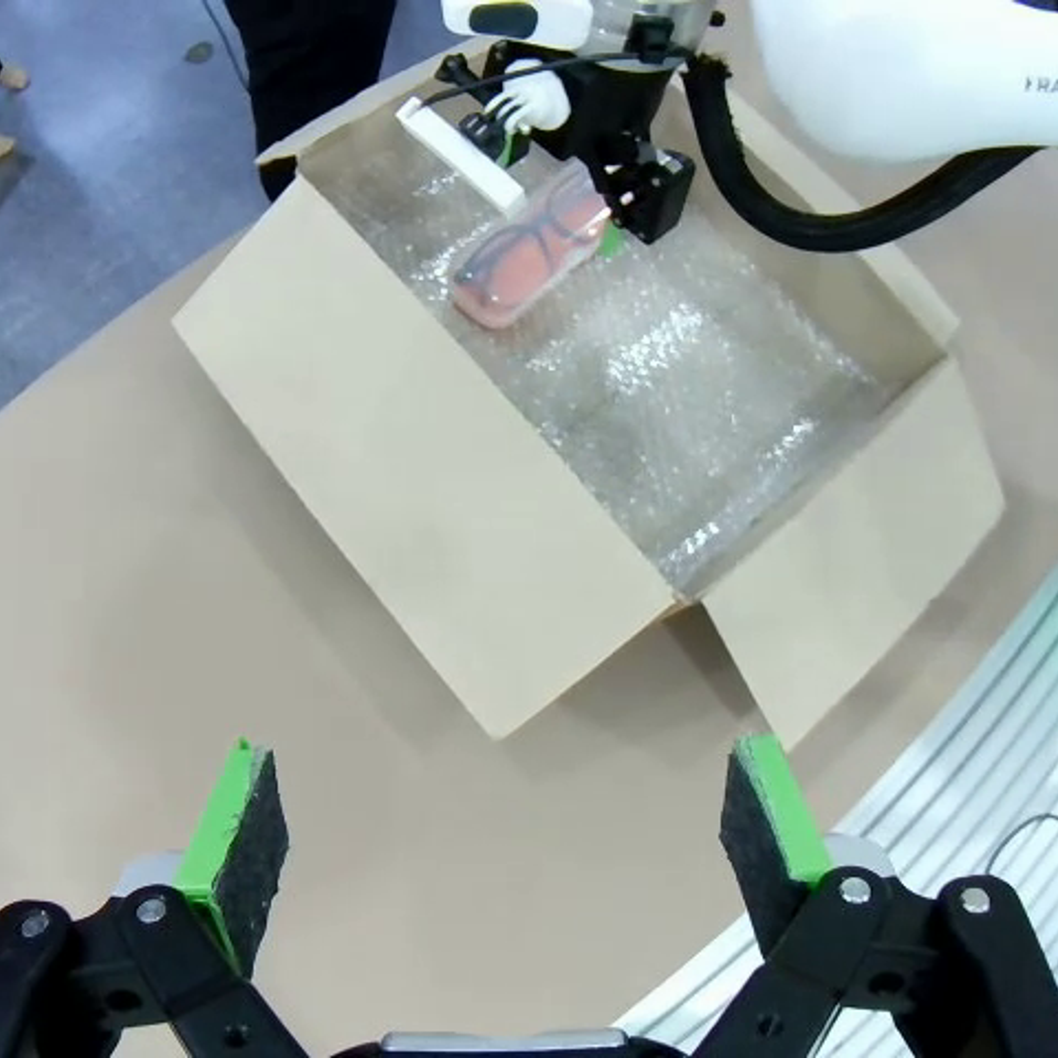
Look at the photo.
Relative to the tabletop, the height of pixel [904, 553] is 8 cm.
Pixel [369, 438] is 7 cm above the tabletop.
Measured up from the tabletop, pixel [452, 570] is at 7 cm.
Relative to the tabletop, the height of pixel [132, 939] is 40 cm.
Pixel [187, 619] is 0 cm above the tabletop.
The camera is 49 cm above the tabletop.
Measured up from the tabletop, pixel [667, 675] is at 0 cm.
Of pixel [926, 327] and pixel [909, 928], pixel [909, 928] is higher.
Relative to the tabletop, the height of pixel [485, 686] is 5 cm.
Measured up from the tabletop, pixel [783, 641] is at 8 cm.
